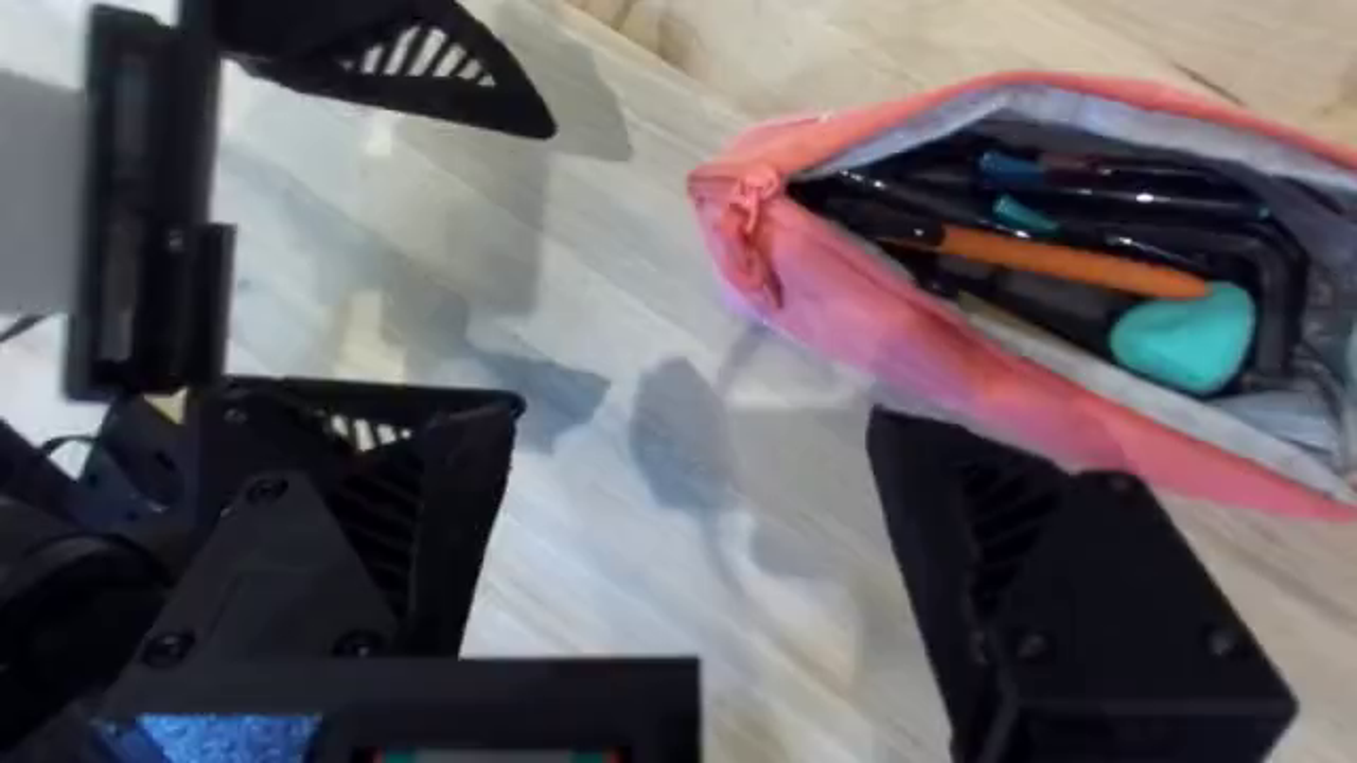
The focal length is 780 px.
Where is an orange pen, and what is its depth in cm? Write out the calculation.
Pixel: (1061, 268)
Opposite edges: (845, 217), (1205, 294)
Span in pixels = √((1205 − 845)² + (294 − 217)²) = 368 px
True span ≈ 11.9 cm
Depth = focal length × true span / span in pixels = 780 × 11.9 / 368 = 25.2 cm
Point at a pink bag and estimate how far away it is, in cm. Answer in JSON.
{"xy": [997, 403], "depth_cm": 24.3}
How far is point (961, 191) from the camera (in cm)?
27.3
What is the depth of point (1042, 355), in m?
0.226
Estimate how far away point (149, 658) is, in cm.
10.9
